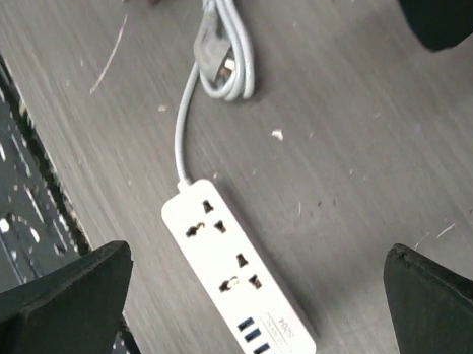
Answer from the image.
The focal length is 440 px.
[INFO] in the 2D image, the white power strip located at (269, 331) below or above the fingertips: below
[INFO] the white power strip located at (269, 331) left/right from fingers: 8 millimeters right
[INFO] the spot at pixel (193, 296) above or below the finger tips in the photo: below
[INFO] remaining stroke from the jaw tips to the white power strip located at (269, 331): 51 millimeters
